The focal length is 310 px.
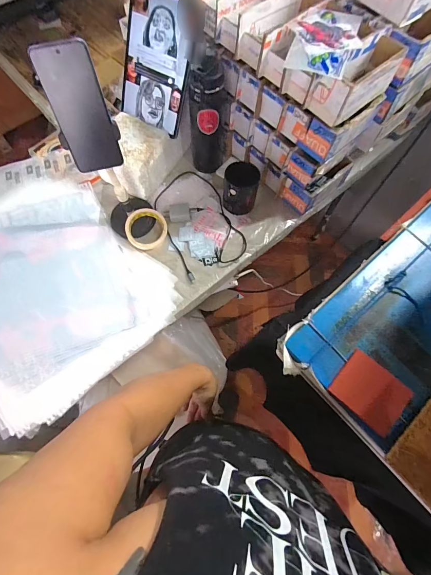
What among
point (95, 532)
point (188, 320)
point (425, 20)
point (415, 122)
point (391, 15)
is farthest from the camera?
point (188, 320)

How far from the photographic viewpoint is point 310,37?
51.0cm

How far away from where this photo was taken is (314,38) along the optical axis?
0.51 meters

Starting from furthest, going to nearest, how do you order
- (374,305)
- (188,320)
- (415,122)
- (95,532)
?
(188,320)
(415,122)
(374,305)
(95,532)

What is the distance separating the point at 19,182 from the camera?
804mm

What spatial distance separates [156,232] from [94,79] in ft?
1.15

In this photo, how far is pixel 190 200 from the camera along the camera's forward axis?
0.77 metres

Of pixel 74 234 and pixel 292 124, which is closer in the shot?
pixel 292 124

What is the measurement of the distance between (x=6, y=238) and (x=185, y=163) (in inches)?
18.79

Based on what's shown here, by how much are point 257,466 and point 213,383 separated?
0.23 m

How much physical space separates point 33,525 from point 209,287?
1.798ft

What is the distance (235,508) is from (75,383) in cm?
46.6

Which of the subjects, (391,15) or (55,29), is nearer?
(391,15)

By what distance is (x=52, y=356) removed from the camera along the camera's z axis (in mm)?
624

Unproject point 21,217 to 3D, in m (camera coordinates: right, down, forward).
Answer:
(-0.470, -0.170, 0.746)

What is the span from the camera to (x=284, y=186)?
74.9 cm

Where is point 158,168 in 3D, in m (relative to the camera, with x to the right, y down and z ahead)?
(-0.142, -0.297, 0.766)

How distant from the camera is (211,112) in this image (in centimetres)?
65.2

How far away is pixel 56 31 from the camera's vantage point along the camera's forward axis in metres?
1.13

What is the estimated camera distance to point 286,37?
0.54 metres

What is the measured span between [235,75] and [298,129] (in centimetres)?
18.6

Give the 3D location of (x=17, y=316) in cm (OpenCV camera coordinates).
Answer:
(-41.7, 6.0, 65.0)

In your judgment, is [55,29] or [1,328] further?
[55,29]
